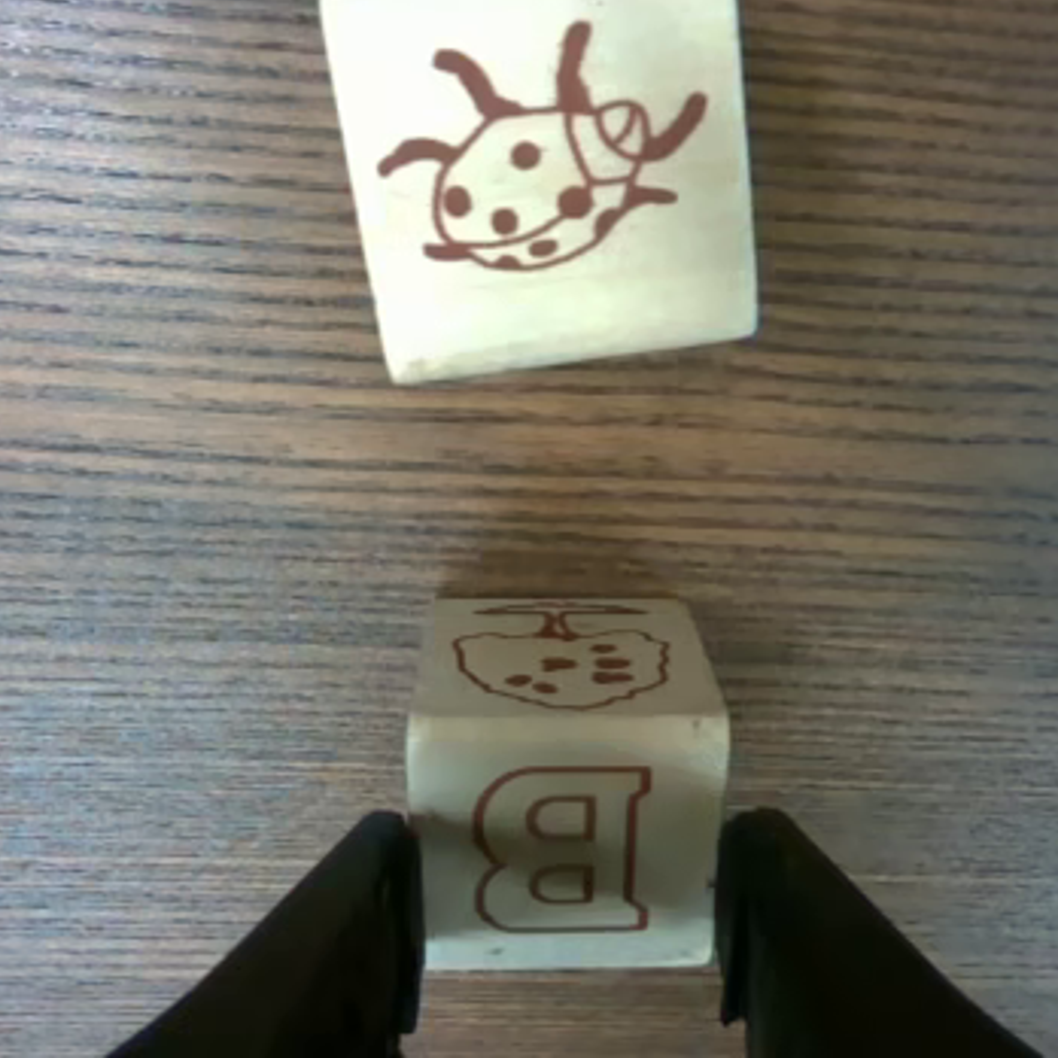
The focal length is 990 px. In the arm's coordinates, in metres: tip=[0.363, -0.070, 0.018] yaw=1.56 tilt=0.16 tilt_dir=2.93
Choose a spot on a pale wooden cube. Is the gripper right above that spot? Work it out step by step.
Pale wooden cube: at (570, 719)
Going straight down, the gripper lands at: (572, 856)
Gap right in the picture ≈ 0.000 m
Gap up in the picture ≈ 0.014 m
Picture right, in the arm's axes = (cos(yaw), sin(yaw)) = (cos(1.56), sin(1.56)) = (0.011, 1.000)
Picture up, in the arm's axes = (-sin(yaw), cos(yaw)) = (-1.000, 0.011)
Move = gap right × picture right + gap up × picture up = 0.000 × (0.011, 1.000) + 0.014 × (-1.000, 0.011) = (-0.014, 0.000) m
Goal = tip + move = (0.363, -0.070) + (-0.014, 0.000) = (0.349, -0.070) m
Length of the move = √((-0.014)² + 0.000²) = 0.014 m
Lined up (within 0.02 m)? 0.014 < 0.02, so yes
